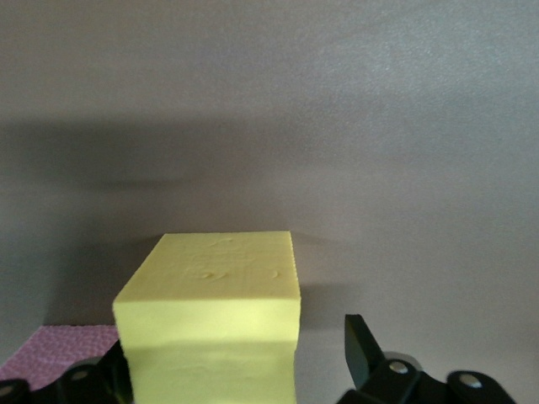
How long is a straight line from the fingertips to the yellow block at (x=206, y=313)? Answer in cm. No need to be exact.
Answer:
Distance from the claw tips to the yellow block at (x=206, y=313) is estimated at 7 cm.
